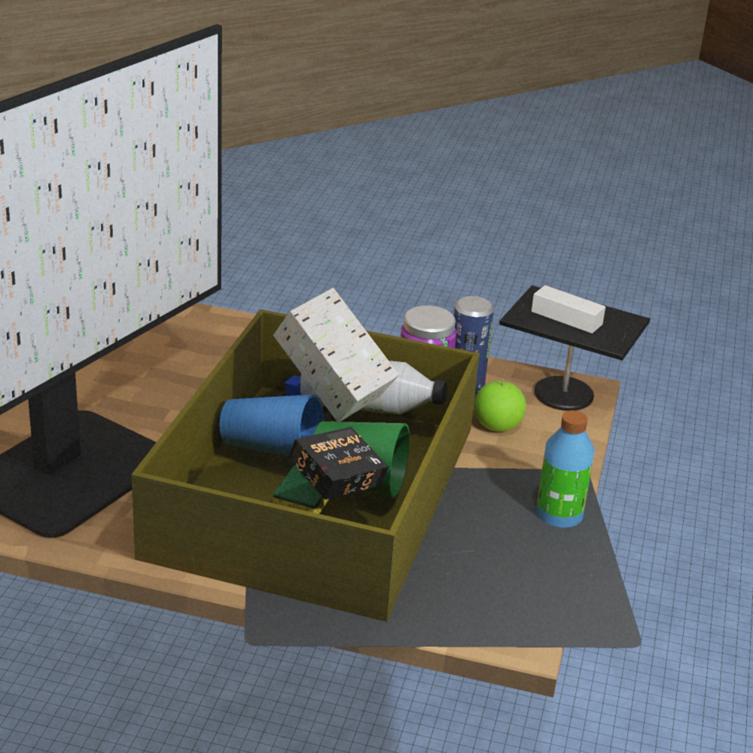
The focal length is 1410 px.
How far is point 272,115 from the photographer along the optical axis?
433.6cm

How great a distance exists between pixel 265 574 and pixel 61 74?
8.718 feet

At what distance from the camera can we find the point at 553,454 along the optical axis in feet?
5.447

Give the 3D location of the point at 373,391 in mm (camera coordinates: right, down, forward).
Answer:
(-4, 18, 1683)

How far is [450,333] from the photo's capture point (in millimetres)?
1861

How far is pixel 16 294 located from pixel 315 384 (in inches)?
14.83

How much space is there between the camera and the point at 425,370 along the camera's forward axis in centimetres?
183.6

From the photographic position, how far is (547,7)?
4.748 metres

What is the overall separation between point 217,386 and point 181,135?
31.0 cm

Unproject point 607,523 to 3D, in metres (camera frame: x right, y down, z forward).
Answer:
(0.462, 0.295, 2.819)

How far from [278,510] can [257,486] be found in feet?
0.751

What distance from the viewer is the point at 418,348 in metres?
1.822

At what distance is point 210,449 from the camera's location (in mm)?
1766

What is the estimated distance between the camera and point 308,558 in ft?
5.014

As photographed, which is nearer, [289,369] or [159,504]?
[159,504]

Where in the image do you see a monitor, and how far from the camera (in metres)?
(100, 256), 1.639 metres

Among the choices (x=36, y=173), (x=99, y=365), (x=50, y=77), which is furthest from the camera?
(x=50, y=77)

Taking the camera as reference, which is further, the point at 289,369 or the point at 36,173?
the point at 289,369
